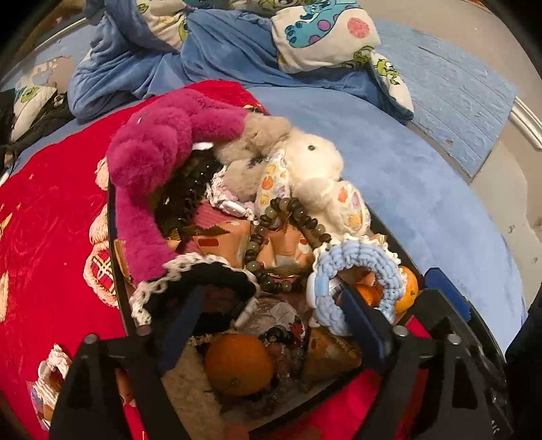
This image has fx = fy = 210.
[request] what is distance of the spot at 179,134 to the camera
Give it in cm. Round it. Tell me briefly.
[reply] The z-distance from the camera to the spot at 179,134 is 13 centimeters.
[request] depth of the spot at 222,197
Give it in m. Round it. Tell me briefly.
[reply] In camera coordinates, the spot at 222,197 has a depth of 0.17 meters.
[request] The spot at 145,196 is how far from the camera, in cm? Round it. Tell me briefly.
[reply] The spot at 145,196 lies at roughly 12 centimeters from the camera.
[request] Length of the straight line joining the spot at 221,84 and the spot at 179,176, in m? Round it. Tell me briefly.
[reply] distance from the spot at 221,84 to the spot at 179,176 is roughly 0.39 meters
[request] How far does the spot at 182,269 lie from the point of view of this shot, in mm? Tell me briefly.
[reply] In this image, the depth of the spot at 182,269 is roughly 97 millimeters.
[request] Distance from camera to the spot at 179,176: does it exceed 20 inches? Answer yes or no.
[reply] No.
